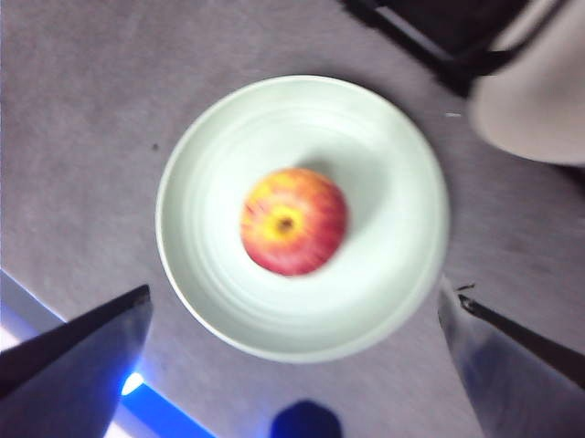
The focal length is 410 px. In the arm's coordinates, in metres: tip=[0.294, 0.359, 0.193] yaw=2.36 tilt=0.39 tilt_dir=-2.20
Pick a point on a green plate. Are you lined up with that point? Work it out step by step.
Green plate: pixel (210, 155)
Spot straight below the gripper: (309, 263)
Error right in the image: about -0.074 m
Error up in the image: about 0.073 m
Image right, in the arm's axes = (cos(yaw), sin(yaw)) = (cos(2.36), sin(2.36)) = (-0.710, 0.704)
Image up, in the arm's axes = (-sin(yaw), cos(yaw)) = (-0.704, -0.710)
Move = error right * image right + error up * image up = -0.074 * (-0.710, 0.704) + 0.073 * (-0.704, -0.710) = (0.001, -0.104) m
Goal = tip + move = (0.294, 0.359) + (0.001, -0.104) = (0.295, 0.255) m
Distance to move = sqrt(0.001^2 + (-0.104)^2) = 0.104 m
Lined up (within 0.02 m)? 0.104 >= 0.02, so no
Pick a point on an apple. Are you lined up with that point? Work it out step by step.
Apple: pixel (293, 222)
Spot straight below the gripper: (309, 263)
Error right in the image: about -0.010 m
Error up in the image: about 0.025 m
Image right, in the arm's axes = (cos(yaw), sin(yaw)) = (cos(2.36), sin(2.36)) = (-0.710, 0.704)
Image up, in the arm's axes = (-sin(yaw), cos(yaw)) = (-0.704, -0.710)
Move = error right * image right + error up * image up = -0.010 * (-0.710, 0.704) + 0.025 * (-0.704, -0.710) = (-0.011, -0.025) m
Goal = tip + move = (0.294, 0.359) + (-0.011, -0.025) = (0.283, 0.334) m
Distance to move = sqrt((-0.011)^2 + (-0.025)^2) = 0.027 m
Lined up (within 0.02 m)? 0.027 >= 0.02, so no
